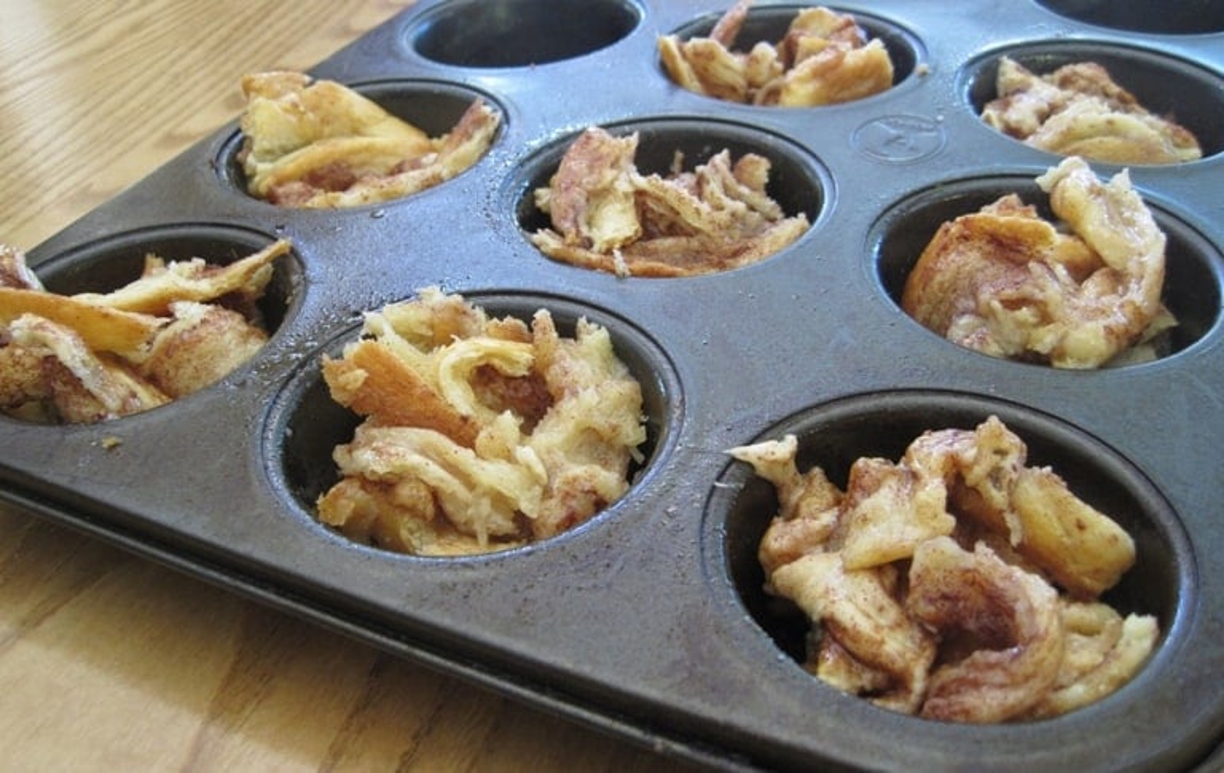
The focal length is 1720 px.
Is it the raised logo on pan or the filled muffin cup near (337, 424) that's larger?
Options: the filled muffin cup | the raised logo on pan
the filled muffin cup
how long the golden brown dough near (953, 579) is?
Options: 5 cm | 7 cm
7 cm
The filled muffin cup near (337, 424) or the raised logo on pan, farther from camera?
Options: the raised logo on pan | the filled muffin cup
the raised logo on pan
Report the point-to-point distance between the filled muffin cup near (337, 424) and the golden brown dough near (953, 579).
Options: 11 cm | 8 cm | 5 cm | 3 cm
11 cm
